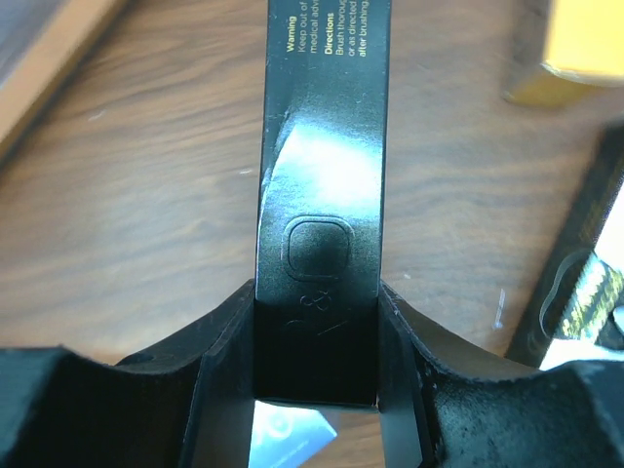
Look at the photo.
Which of the point at (x=172, y=369) or the point at (x=71, y=283) is the shorter distance from the camera?
The point at (x=172, y=369).
What is the depth value of the point at (x=423, y=225)? Round it.
Approximately 24 cm.
is the point at (x=216, y=194) closer than 11 cm to the camera
Write 1 for yes and 0 for no.
0
The point at (x=273, y=436) — depth? Round it.
Approximately 21 cm.
What is the depth value of the point at (x=25, y=180)? Round it.
Approximately 25 cm.
how far away is the point at (x=196, y=376) from the point at (x=216, y=194)
Round it.
Approximately 19 cm.
What is the depth value of the point at (x=196, y=376)? Round it.
Approximately 7 cm.
